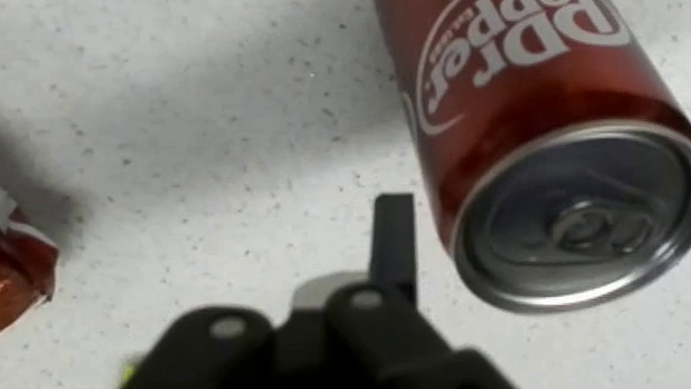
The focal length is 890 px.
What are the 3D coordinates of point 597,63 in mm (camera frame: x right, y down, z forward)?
(50, -26, 172)

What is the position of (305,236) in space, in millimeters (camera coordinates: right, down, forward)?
(-14, 15, 316)

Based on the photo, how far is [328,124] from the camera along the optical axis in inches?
11.07

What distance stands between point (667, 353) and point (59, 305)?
260 millimetres

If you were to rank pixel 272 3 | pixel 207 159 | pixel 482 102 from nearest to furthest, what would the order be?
1. pixel 482 102
2. pixel 272 3
3. pixel 207 159

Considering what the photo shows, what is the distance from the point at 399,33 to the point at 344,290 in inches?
4.07

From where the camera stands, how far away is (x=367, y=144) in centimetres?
28.9

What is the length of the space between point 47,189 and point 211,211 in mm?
51

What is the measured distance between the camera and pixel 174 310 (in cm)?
33.4

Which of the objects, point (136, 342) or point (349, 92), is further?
point (136, 342)

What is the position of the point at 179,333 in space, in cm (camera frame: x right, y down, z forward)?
(-2.1, 1.8, 11.8)

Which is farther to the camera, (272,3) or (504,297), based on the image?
(272,3)

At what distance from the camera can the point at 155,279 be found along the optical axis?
0.32 meters

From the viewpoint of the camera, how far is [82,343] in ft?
1.12

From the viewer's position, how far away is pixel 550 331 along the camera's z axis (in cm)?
37.6

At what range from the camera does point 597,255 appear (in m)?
0.19

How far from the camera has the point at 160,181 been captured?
28.9 cm

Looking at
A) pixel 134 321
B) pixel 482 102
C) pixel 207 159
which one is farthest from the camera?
pixel 134 321

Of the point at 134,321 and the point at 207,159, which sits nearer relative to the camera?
the point at 207,159

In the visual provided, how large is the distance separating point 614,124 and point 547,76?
16 mm

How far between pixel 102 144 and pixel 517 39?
0.482ft

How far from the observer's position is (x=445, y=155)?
177 millimetres

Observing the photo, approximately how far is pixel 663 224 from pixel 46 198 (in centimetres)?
19.3
